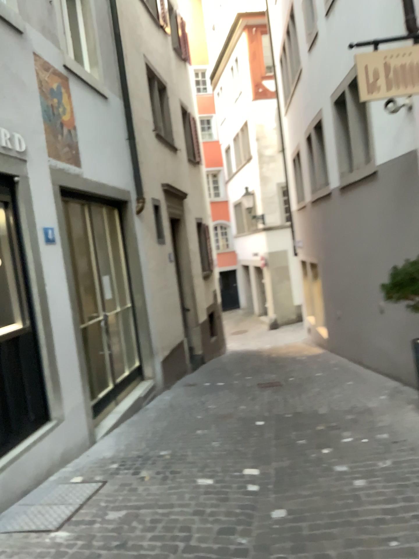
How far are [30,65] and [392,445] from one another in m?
4.27

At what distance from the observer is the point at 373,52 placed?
3938mm

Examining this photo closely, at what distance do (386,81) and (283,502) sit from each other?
335cm

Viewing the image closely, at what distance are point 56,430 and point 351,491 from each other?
2351 millimetres

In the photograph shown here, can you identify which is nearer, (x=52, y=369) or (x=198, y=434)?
(x=52, y=369)

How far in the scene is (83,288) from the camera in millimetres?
4766

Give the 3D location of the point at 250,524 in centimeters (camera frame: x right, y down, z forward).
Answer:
(24, 141, 263)

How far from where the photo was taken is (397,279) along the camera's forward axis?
4.23m

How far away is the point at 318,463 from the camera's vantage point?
340 centimetres

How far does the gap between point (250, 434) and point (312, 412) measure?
0.81m

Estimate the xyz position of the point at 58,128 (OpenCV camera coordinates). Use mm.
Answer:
(-1455, -1405, 4555)

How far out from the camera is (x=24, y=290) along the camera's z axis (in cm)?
387

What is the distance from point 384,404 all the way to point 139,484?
2657 millimetres

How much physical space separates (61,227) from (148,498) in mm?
2519

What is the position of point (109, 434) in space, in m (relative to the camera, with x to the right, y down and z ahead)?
(-1.00, 1.62, 4.71)

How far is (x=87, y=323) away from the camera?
469 centimetres

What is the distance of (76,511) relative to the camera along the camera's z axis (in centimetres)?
301

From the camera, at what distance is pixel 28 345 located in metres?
3.74

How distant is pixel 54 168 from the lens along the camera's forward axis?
439 centimetres
